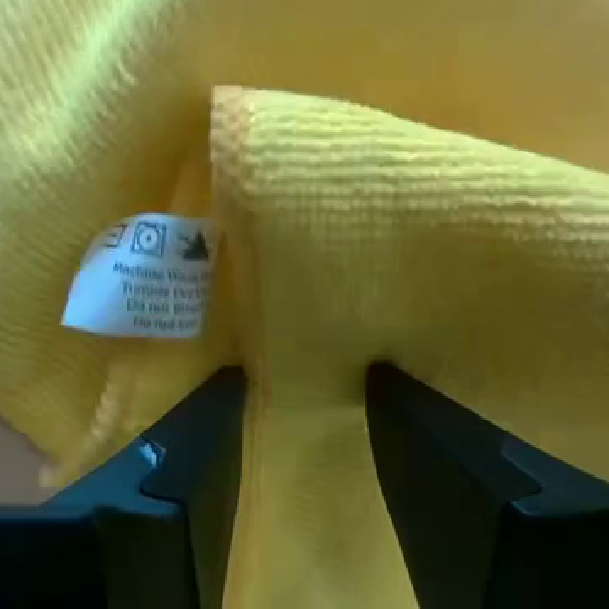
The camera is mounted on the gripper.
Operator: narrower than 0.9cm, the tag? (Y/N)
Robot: N.
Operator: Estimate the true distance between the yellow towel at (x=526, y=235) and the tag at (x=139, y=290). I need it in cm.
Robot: 6.0cm.
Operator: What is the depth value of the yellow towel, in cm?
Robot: 8.0cm.
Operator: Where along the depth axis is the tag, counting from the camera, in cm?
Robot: 8.9cm.
